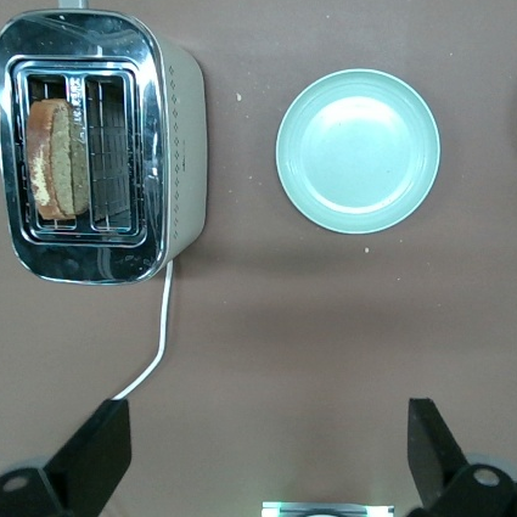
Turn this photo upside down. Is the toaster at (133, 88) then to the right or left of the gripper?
right
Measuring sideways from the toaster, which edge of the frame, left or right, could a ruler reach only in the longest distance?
right
